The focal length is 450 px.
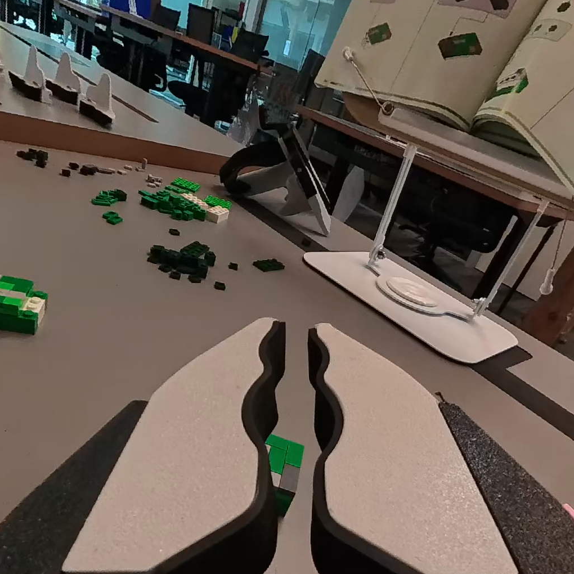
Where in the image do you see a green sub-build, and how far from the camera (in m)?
(284, 463), 0.199 m

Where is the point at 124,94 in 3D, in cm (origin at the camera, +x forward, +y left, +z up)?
(100.9, 33.0, 37.7)

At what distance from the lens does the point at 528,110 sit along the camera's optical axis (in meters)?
0.370

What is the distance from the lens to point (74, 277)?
327mm

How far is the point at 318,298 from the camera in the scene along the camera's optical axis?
43.6cm

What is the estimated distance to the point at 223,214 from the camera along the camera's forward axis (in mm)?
547

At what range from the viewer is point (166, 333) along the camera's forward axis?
0.975ft

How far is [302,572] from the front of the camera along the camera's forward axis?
167 millimetres

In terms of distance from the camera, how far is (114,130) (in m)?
0.655

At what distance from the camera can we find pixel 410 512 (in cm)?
6.6

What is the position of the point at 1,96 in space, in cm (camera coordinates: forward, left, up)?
(60.4, 34.5, 22.2)

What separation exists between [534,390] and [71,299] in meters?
0.392

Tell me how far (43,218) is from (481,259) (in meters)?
4.016

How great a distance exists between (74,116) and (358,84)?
382 mm
